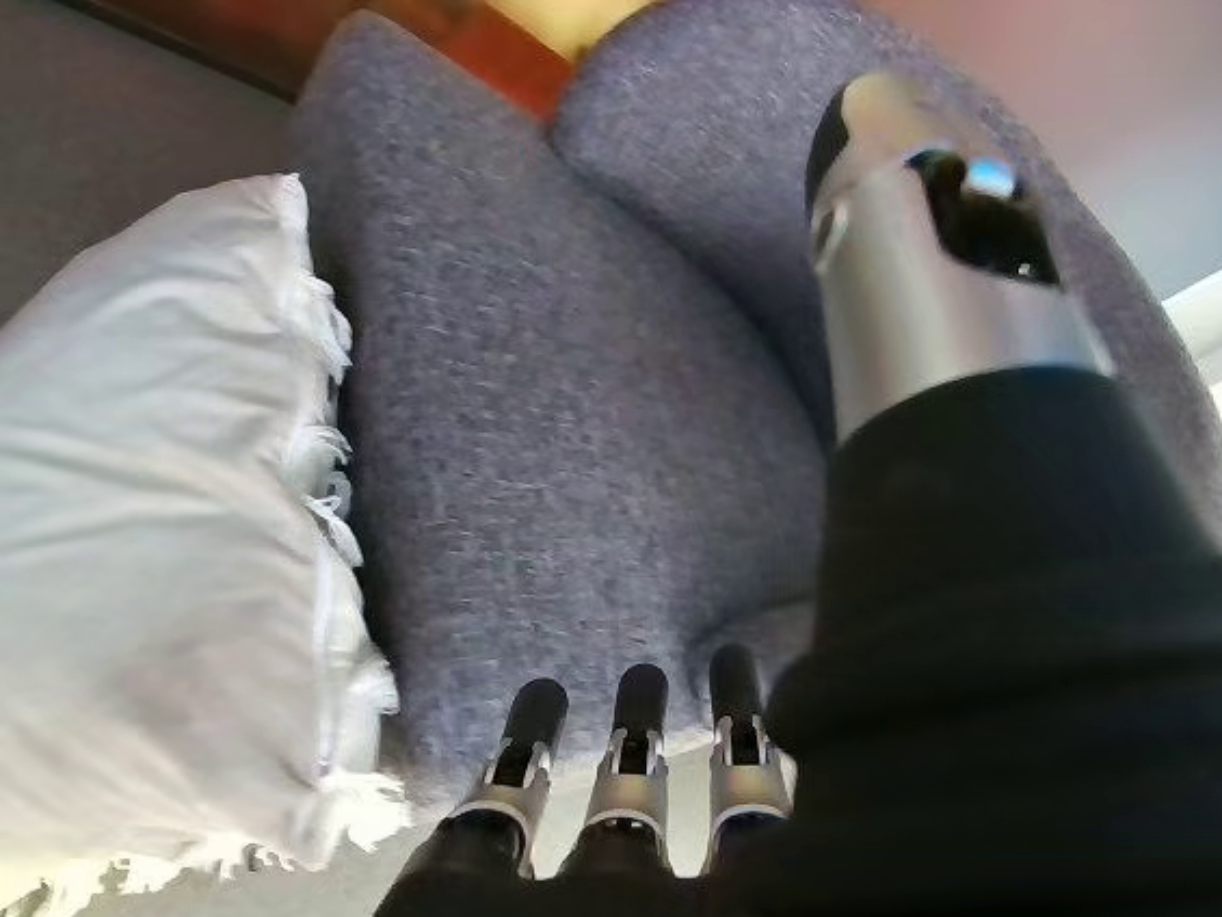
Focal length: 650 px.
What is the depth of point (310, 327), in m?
0.371
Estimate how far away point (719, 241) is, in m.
0.722
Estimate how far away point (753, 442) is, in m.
0.640
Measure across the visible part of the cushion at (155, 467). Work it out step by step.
Real size ≈ 33.0 cm
Opposite edges: (125, 232), (207, 871)
Size in the image = √((207 − 125)² + (871 − 232)²) = 644 px
